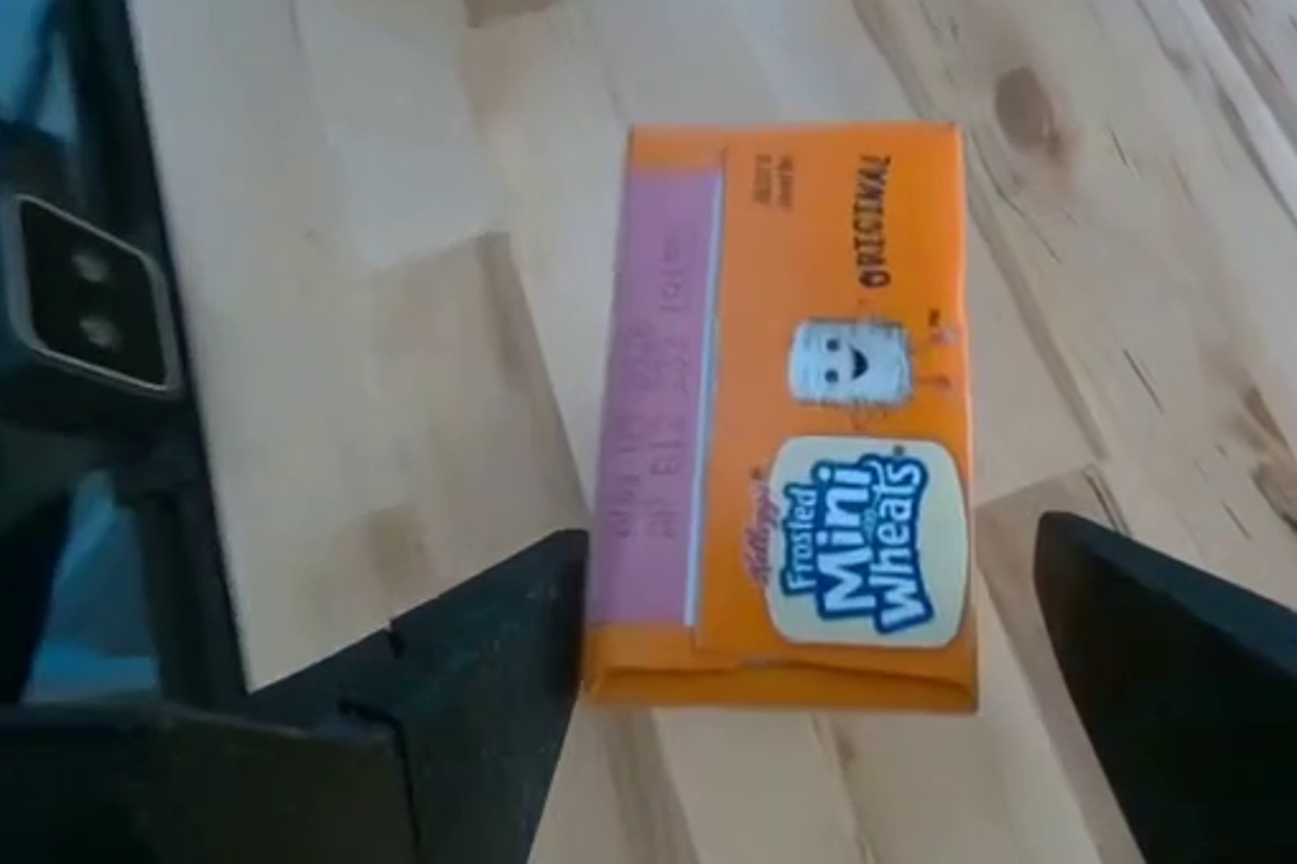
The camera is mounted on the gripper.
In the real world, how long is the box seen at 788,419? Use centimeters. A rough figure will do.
7 cm
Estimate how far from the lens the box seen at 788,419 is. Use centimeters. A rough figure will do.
9 cm
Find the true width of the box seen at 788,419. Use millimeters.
42 mm
